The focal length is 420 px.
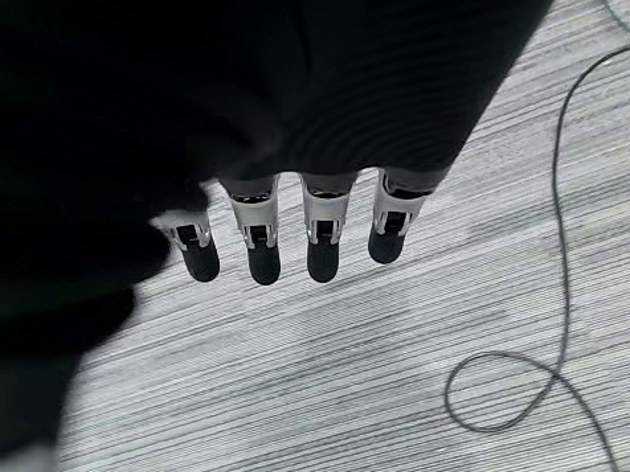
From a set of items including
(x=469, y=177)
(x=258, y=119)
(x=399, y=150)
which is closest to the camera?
(x=258, y=119)

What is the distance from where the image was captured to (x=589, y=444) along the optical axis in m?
0.533

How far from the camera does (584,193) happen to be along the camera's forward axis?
2.038 feet

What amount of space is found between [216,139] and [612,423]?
666mm

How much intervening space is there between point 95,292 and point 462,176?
657mm

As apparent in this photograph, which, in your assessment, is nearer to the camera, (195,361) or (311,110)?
(311,110)

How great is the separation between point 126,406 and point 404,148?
0.780 meters

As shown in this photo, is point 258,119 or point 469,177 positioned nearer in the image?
point 258,119

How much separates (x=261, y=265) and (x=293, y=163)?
89mm

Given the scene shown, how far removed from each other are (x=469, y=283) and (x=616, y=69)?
37.5 cm

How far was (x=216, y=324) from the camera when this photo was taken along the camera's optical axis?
702 millimetres

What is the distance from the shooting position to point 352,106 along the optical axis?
74 millimetres

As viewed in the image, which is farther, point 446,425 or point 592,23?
point 592,23

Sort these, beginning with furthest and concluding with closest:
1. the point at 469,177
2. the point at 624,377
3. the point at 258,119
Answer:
the point at 469,177 → the point at 624,377 → the point at 258,119

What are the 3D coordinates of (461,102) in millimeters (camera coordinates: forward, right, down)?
(77, 25, -23)

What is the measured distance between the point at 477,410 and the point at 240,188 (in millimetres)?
578

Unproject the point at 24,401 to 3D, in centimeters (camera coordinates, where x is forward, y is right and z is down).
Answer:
(8.8, -6.5, 3.7)

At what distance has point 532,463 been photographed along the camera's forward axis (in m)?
0.539

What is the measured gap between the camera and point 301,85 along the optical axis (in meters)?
0.067

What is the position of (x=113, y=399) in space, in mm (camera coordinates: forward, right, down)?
(714, -367, 297)

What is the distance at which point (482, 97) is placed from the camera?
0.260 ft

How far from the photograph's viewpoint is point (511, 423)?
0.557 metres

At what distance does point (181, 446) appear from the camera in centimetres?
65.6
